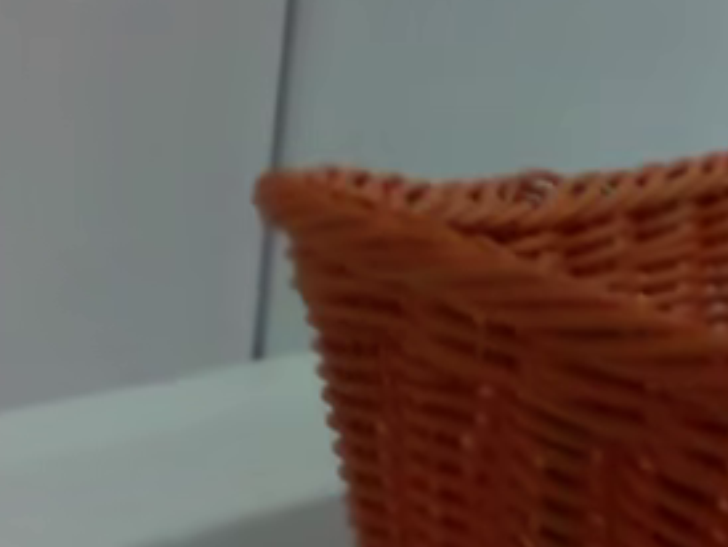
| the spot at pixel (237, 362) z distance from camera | 0.531 m. |
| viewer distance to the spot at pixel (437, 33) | 0.535 m. |
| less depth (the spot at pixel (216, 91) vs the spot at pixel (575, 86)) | The spot at pixel (216, 91). |
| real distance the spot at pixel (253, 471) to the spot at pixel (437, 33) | 0.164 m. |
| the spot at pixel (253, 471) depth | 0.461 m. |
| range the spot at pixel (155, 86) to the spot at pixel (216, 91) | 0.022 m. |
